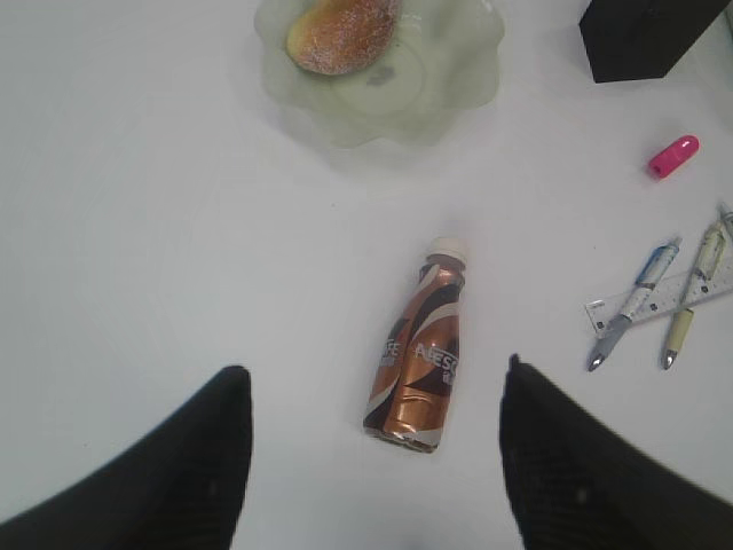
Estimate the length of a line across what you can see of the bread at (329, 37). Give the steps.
Physical size: about 9.3 cm
Endpoints: (288, 37), (391, 37)
Size in pixels = 391 - 288 = 103 px
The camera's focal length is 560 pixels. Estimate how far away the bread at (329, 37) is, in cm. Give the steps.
Depth = focal length * physical size / size in pixels = 560 * 9.3 / 103 = 50.6 cm
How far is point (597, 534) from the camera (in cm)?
7.6
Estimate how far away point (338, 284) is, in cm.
47.7
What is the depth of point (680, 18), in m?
0.477
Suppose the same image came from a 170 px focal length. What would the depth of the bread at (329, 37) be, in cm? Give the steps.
Depth = focal length * physical size / size in pixels = 170 * 9.3 / 103 = 15.3 cm
